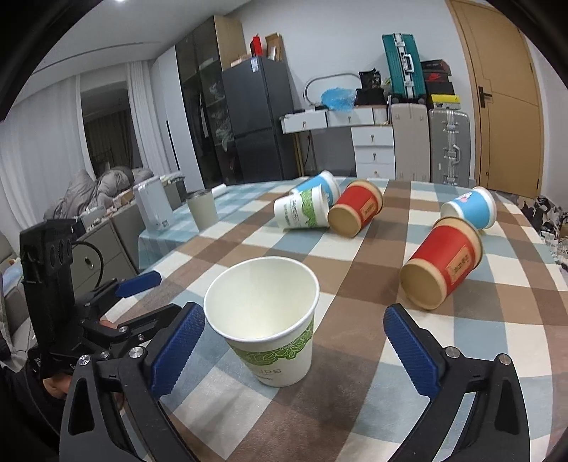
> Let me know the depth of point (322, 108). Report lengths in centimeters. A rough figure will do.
162 cm
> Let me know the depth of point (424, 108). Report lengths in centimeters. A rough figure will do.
119 cm
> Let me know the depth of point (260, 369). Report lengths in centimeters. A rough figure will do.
12 cm
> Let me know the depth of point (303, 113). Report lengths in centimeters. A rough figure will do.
166 cm
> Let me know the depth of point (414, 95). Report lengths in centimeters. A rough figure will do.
121 cm
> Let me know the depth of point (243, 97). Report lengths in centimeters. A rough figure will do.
180 cm
